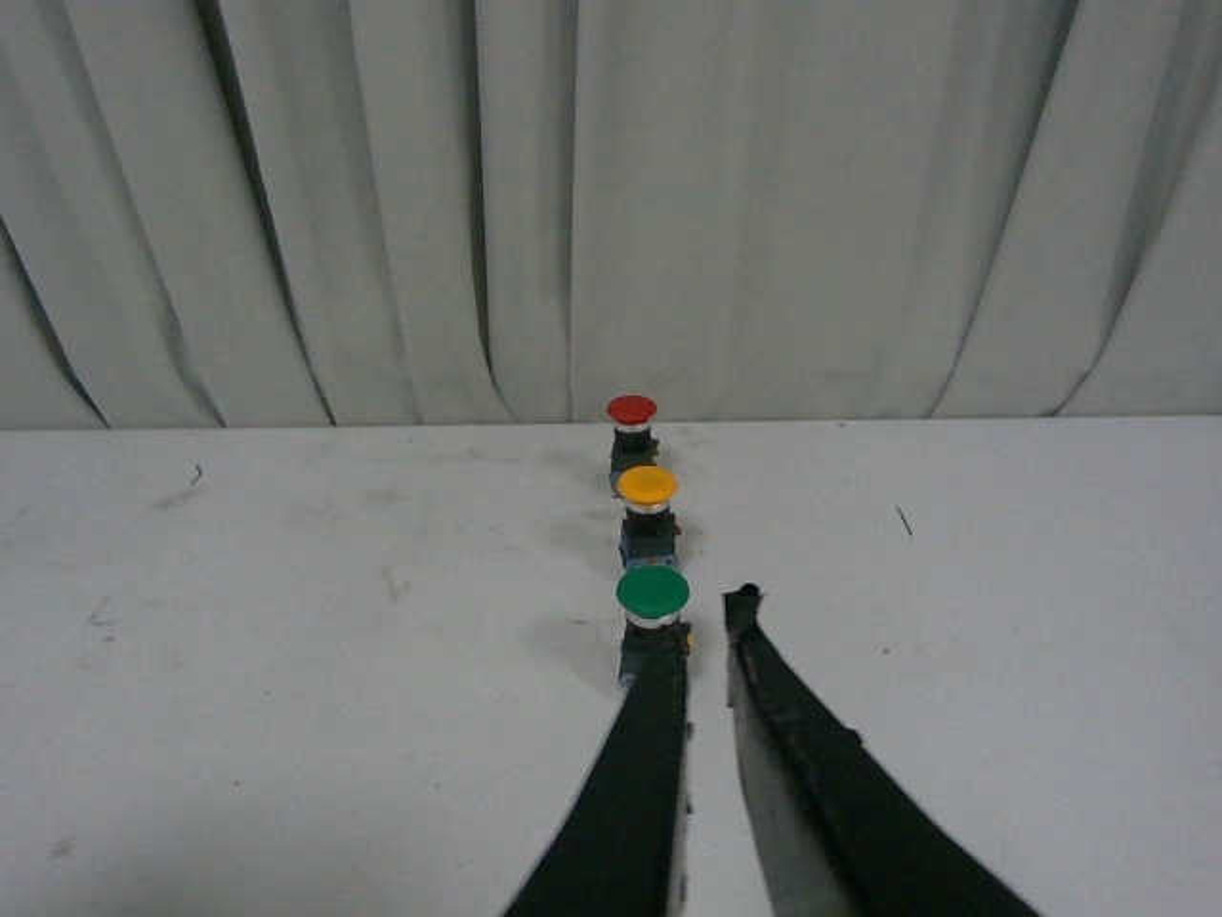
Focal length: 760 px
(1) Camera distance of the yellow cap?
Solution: Looks like 485mm.
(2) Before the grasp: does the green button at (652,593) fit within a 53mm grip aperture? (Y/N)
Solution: Y
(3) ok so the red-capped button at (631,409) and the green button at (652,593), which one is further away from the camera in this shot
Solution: The red-capped button lies farther out.
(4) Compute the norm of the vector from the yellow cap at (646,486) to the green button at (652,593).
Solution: roughly 105mm
